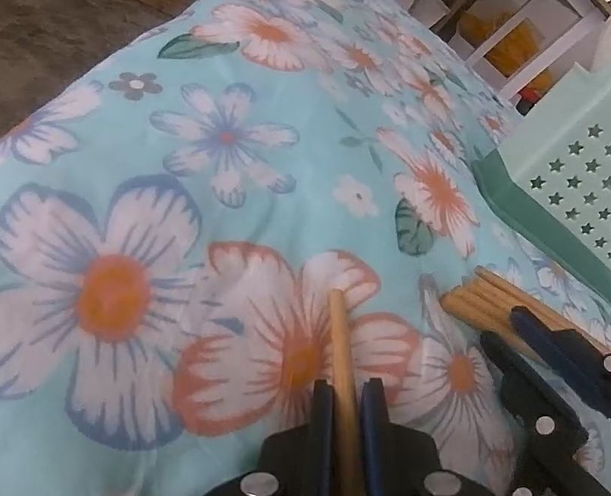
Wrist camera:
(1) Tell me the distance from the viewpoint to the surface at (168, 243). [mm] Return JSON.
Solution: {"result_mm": 109}
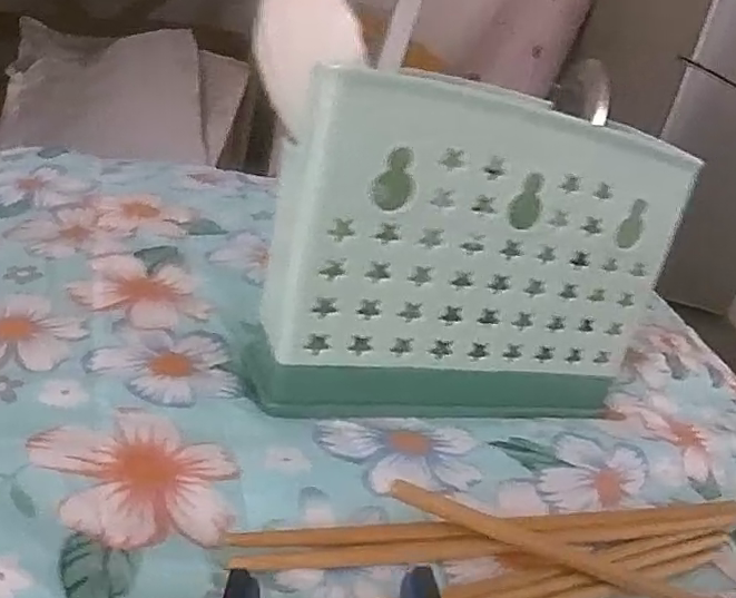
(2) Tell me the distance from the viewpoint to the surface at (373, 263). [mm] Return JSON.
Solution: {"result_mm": 263}
